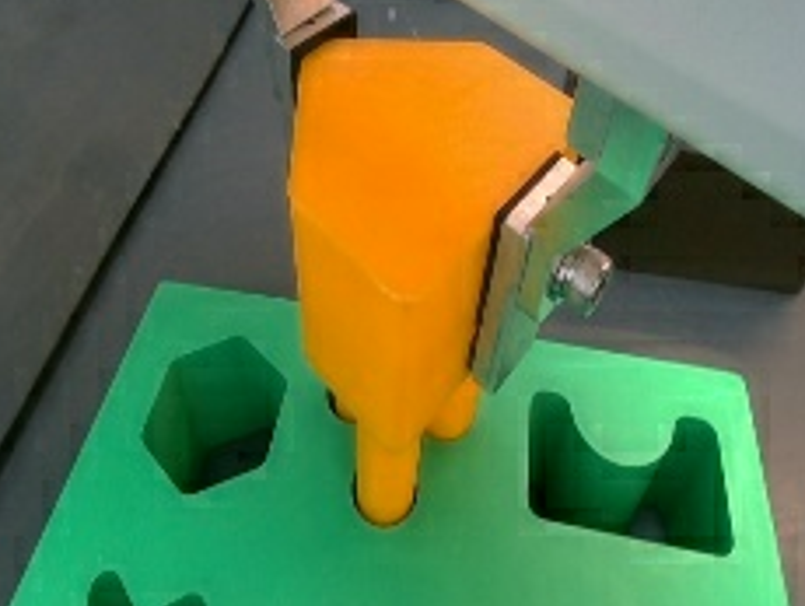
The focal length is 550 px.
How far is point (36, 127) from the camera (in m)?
0.283
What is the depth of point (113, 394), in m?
0.205
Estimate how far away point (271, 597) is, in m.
0.165
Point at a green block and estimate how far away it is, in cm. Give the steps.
Position in the image: (582, 597)
Endpoints: (36, 551), (775, 551)
Apparent size = 775 - 36 = 739 px
True size ≈ 22.9 cm
Distance = focal length * true size / apparent size = 550 * 22.9 / 739 = 17.0 cm
